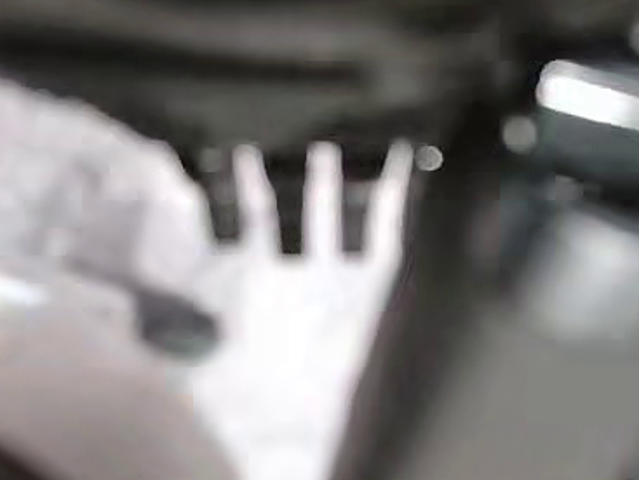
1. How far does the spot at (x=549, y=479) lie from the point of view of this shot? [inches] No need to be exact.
The depth of the spot at (x=549, y=479) is 2 in.
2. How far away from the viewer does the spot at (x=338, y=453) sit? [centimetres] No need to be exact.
Seen from the camera, the spot at (x=338, y=453) lies at a depth of 7 cm.
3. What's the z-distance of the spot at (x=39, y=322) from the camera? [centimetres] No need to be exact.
The camera is separated from the spot at (x=39, y=322) by 16 cm.
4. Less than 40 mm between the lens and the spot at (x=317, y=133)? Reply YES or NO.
NO
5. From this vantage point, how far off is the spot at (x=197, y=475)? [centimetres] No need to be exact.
Relative to the camera, the spot at (x=197, y=475) sits at a depth of 11 cm.
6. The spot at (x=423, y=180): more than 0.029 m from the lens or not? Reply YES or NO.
YES
